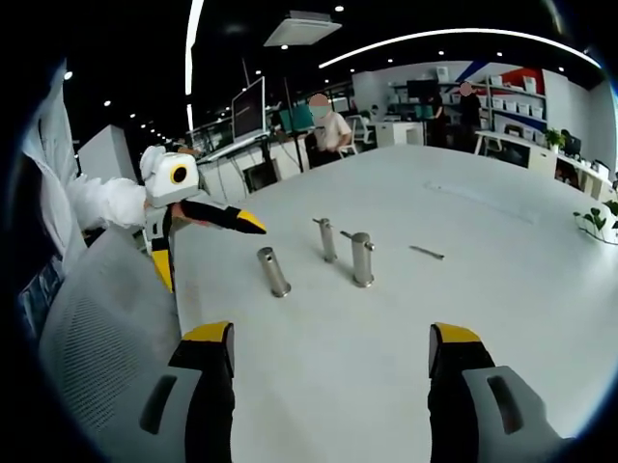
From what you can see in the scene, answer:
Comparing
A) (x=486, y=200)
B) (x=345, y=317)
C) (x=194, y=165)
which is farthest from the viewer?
(x=486, y=200)

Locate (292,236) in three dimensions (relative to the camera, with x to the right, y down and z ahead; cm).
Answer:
(-5.1, 0.1, 36.0)

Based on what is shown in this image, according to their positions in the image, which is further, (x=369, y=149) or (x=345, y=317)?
(x=369, y=149)

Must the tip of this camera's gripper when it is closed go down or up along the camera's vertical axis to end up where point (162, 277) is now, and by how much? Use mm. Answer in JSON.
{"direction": "up", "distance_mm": 23}

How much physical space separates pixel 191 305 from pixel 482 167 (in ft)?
2.988

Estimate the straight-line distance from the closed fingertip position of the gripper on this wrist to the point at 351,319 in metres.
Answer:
0.082

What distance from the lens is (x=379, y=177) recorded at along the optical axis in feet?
1.843

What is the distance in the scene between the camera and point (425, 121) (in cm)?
308.3

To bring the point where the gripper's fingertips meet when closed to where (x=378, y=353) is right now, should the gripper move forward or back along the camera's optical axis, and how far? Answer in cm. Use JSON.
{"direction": "forward", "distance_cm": 3.4}

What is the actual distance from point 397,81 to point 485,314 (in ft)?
19.217

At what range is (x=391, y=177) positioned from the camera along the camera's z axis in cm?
53.7

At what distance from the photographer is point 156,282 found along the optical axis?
27.0cm

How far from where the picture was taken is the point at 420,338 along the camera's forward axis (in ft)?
0.530

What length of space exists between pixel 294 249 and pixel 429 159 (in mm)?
659

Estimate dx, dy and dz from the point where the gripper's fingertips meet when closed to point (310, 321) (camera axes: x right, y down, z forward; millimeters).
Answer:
(-15, 29, 80)

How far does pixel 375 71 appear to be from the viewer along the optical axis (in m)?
4.028

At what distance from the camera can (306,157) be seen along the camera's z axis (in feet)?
7.258

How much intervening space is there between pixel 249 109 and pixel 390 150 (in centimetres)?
66.0

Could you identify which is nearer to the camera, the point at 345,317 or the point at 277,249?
the point at 345,317

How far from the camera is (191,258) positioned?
0.362 m

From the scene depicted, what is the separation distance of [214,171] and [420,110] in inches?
142.19

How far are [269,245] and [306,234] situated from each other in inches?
2.62

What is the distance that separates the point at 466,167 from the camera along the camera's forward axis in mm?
561

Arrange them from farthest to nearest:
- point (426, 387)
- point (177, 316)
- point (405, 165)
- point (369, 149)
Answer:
1. point (369, 149)
2. point (405, 165)
3. point (177, 316)
4. point (426, 387)

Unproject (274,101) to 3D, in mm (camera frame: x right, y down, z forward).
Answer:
(-464, -1355, 1705)

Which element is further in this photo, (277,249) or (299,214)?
(299,214)

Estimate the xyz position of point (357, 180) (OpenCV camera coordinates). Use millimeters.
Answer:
(103, -155, 553)
